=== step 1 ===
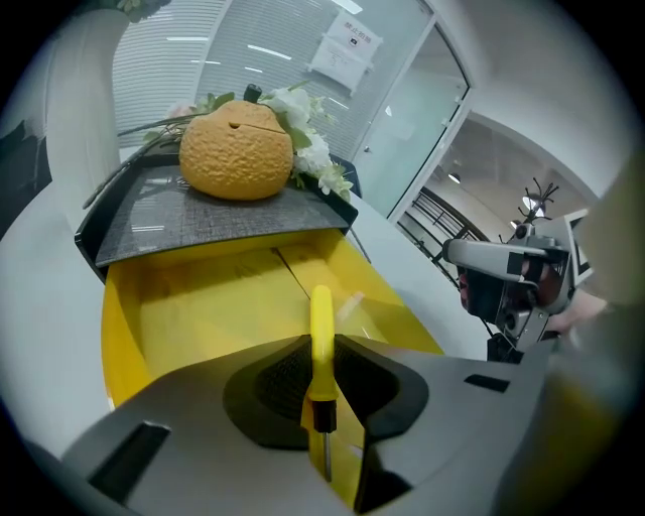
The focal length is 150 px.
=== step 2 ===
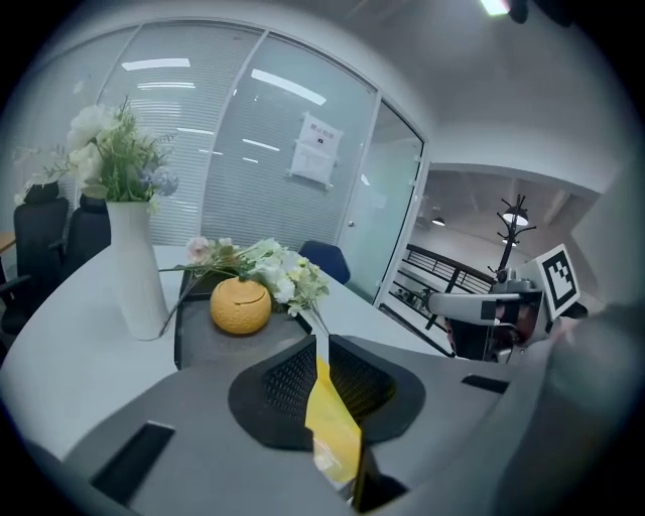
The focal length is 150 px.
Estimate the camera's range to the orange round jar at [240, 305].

about 19.2 cm

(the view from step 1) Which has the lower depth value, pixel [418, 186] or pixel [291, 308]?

pixel [291, 308]

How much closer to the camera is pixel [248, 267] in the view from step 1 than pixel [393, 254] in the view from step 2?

173.8 cm

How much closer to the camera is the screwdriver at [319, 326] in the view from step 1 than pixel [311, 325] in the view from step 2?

25.6 cm

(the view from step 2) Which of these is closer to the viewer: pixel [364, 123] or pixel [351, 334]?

pixel [351, 334]

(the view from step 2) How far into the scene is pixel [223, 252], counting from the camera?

about 30.6 cm

